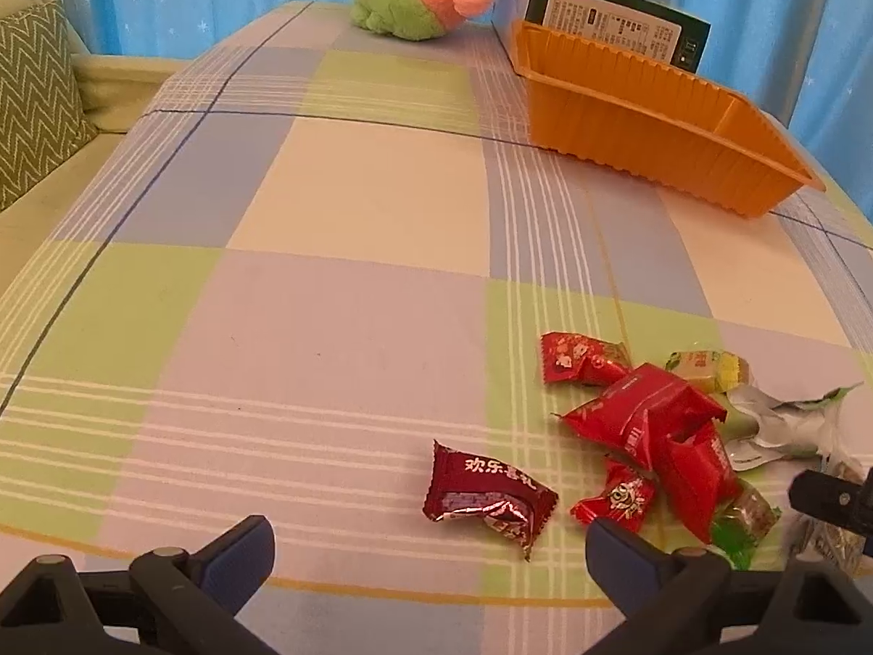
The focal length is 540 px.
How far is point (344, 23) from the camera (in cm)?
54.9
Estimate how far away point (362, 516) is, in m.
0.195
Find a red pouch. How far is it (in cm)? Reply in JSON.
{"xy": [648, 408], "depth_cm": 20.4}
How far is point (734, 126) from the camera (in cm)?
44.9
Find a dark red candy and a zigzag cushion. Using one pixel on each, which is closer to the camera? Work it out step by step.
Dark red candy: pixel (572, 356), depth ≈ 24.4 cm
Zigzag cushion: pixel (3, 153), depth ≈ 70.9 cm
Comparison: 24.4 < 70.9
Answer: dark red candy
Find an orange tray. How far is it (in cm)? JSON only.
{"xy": [604, 104], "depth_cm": 32.5}
